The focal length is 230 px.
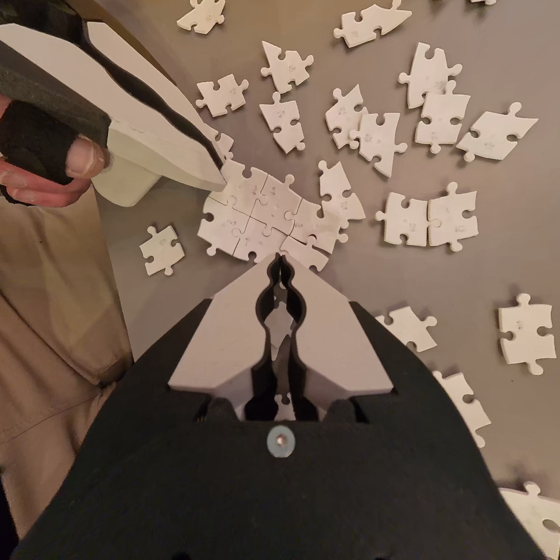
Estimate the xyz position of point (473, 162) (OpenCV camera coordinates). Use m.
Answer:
(0.118, -0.072, 0.143)

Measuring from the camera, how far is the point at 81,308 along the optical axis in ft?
0.80

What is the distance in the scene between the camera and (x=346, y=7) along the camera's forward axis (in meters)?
0.16

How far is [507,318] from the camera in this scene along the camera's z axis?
0.429 feet

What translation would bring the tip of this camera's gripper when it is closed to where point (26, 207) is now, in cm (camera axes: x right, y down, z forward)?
(-26.9, -6.2, 9.7)

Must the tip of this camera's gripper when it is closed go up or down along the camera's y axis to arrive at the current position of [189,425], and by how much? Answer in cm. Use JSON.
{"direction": "down", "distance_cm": 4.7}

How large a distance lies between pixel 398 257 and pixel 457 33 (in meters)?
0.15

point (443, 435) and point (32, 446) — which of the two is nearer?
point (443, 435)

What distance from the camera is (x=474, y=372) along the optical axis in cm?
13.4

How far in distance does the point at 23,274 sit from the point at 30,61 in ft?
0.75

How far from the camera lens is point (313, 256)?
0.505 ft

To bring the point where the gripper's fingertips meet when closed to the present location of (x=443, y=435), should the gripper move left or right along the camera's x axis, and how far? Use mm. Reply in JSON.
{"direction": "right", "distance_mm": 37}

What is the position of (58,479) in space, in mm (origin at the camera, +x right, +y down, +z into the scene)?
(-190, 171, 201)

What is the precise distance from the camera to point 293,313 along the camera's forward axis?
0.11 meters

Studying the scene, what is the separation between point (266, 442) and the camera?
50 millimetres

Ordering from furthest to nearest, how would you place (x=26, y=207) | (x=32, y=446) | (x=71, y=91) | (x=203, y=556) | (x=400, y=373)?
(x=26, y=207), (x=32, y=446), (x=71, y=91), (x=400, y=373), (x=203, y=556)

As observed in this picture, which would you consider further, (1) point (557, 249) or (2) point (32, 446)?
(2) point (32, 446)

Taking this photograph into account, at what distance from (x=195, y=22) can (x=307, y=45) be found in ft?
0.30

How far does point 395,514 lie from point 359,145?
0.17m

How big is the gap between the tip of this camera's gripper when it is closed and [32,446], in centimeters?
26.9

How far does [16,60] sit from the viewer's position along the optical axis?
8.1 centimetres

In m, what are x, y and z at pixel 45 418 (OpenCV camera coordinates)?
(-0.214, 0.126, 0.214)

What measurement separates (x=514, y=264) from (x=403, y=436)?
140mm

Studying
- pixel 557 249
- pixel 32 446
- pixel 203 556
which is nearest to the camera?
pixel 203 556

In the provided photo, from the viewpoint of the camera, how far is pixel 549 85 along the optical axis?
0.14 metres

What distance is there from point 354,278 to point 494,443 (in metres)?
0.12
